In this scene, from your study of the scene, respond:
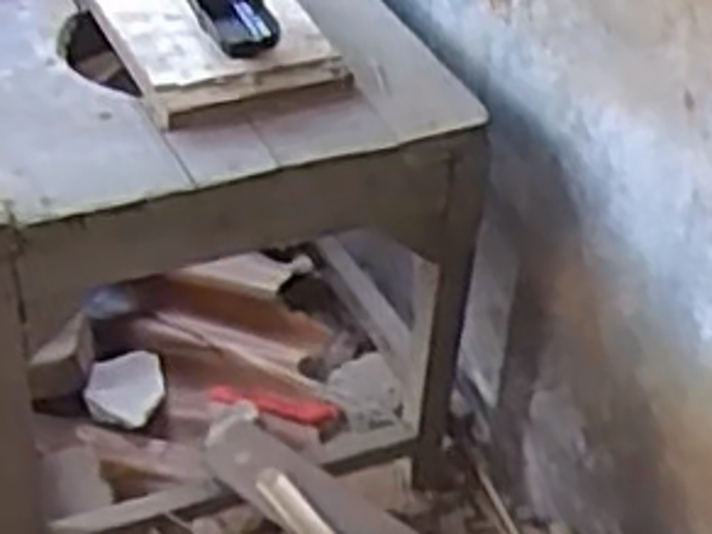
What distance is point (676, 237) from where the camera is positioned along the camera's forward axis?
1.025m

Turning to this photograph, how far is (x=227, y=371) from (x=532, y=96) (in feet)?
1.636

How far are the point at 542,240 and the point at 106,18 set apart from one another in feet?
1.333

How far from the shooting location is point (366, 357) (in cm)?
146.3

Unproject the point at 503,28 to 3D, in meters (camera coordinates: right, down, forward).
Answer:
(0.119, -0.193, 1.135)

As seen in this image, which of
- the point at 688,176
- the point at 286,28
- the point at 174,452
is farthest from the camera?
the point at 174,452

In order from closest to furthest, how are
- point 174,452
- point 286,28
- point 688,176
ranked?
point 688,176 < point 286,28 < point 174,452

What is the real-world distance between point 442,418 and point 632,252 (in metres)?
0.350

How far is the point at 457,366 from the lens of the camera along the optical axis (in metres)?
1.365

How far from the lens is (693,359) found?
1.055 meters

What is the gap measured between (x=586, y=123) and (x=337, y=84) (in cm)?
20.1

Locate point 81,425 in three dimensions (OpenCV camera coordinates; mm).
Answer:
(-261, 151, 1402)

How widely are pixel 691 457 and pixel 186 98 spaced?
0.478 metres

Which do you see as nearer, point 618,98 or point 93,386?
point 618,98

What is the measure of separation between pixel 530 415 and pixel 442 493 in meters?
0.121

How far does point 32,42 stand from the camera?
1.179 m

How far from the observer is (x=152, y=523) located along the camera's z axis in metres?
1.270

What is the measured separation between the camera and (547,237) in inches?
47.08

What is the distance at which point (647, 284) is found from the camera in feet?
3.548

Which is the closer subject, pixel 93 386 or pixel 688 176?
pixel 688 176

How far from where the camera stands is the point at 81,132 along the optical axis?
1095 mm

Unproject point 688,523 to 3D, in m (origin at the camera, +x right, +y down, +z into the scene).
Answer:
(0.267, 0.205, 1.131)

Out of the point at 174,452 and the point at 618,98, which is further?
the point at 174,452
